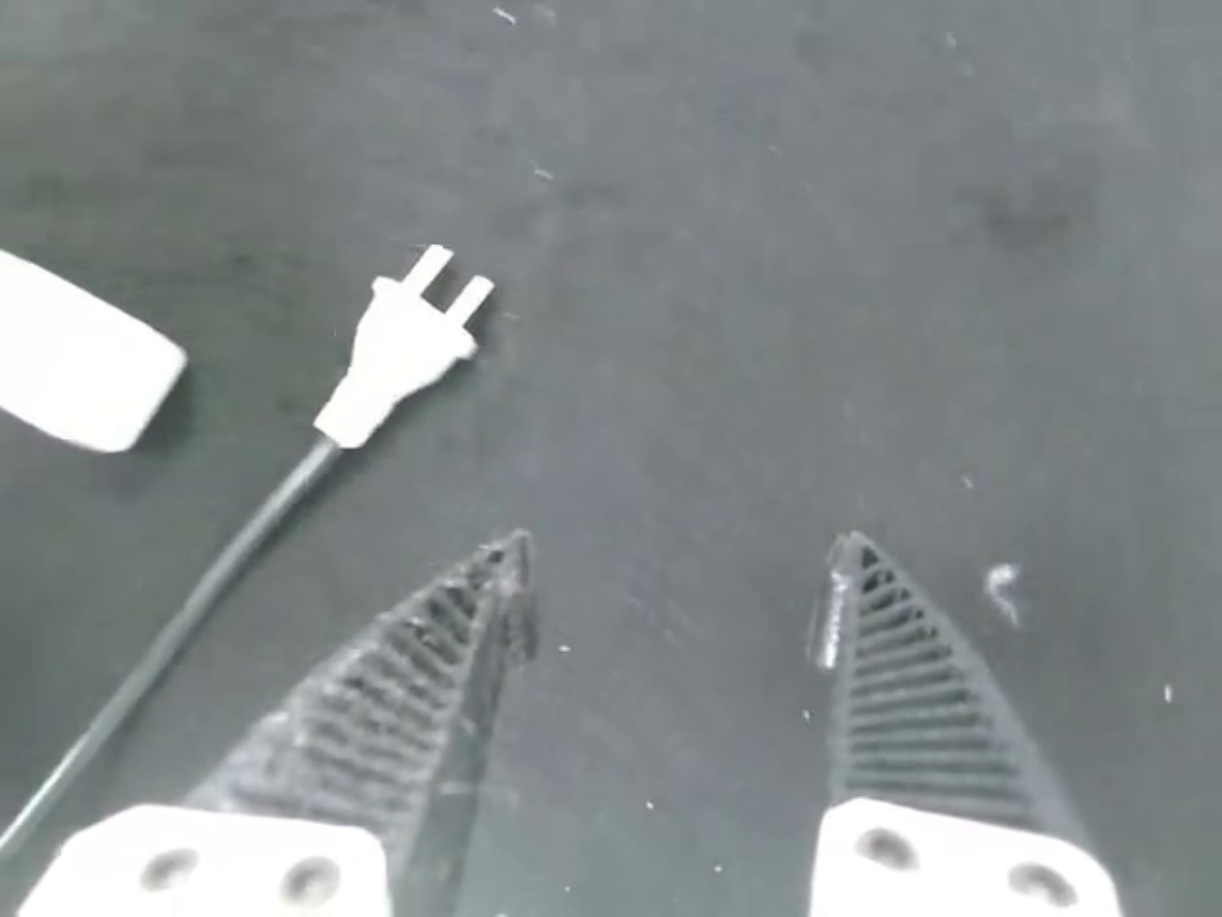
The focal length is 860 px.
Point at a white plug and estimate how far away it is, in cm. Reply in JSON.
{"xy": [409, 342], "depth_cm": 21.2}
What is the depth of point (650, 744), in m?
0.208
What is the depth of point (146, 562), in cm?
20.5
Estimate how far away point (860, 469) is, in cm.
21.9
